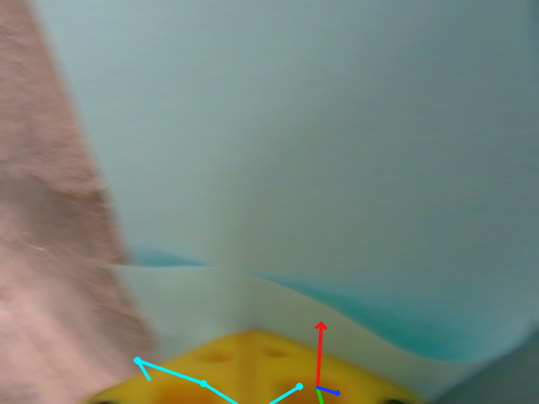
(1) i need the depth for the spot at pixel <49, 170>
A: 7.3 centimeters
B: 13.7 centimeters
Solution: B
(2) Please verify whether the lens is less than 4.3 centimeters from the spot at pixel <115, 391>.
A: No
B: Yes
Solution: A
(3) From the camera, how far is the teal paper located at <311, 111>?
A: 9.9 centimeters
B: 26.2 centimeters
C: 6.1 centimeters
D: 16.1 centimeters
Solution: C
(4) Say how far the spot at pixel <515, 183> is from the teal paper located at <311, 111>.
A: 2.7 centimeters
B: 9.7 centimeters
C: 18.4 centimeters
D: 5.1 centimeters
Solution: A
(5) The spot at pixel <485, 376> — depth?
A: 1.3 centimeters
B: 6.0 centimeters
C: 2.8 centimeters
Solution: B
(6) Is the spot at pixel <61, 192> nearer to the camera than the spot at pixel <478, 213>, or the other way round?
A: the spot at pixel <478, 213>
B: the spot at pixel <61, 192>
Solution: A
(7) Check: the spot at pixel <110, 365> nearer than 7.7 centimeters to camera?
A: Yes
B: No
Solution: B
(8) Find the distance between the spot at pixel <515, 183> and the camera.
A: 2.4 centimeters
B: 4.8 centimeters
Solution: B
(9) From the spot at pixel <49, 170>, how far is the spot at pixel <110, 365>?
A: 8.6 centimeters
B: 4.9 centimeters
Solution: A
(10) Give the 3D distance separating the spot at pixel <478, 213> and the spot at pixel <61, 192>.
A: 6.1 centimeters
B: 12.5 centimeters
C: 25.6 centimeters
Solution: B
